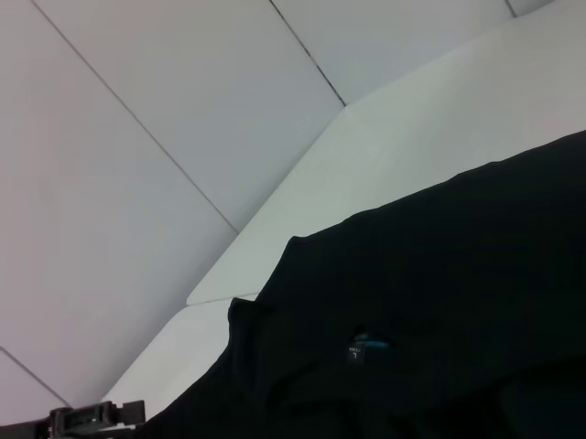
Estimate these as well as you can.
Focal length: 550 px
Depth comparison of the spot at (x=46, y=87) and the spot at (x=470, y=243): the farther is the spot at (x=46, y=87).
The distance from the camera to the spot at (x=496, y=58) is 810 mm.
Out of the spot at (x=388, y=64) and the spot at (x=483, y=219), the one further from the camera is the spot at (x=388, y=64).
